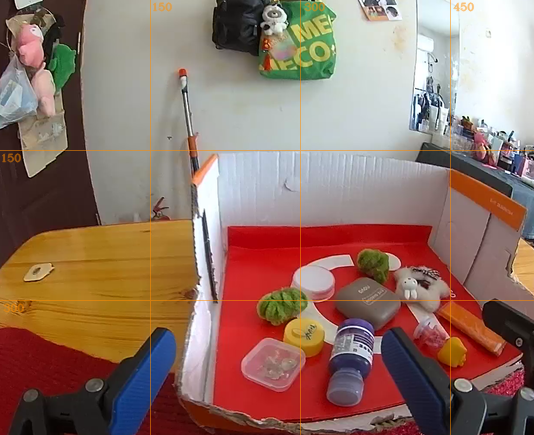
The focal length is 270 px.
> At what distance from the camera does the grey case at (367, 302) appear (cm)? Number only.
18.9
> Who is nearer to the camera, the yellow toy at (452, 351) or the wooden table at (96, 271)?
yellow toy
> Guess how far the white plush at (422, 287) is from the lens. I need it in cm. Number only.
20.8
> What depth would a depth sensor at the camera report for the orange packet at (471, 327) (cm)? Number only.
15.8
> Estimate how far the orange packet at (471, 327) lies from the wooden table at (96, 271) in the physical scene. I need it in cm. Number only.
39.2
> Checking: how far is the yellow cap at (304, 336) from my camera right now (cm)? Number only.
16.7
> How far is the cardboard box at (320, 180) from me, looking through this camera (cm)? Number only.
27.4
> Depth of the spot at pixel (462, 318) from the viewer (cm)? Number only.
17.0
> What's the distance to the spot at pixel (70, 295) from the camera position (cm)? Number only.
22.3
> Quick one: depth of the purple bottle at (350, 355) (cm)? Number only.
13.3
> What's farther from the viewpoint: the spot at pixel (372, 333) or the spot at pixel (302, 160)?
spot at pixel (302, 160)
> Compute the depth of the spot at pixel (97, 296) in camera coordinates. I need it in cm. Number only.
22.5
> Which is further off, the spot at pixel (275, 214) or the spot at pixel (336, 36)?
spot at pixel (336, 36)
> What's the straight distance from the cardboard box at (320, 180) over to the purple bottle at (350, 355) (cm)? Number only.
18.4
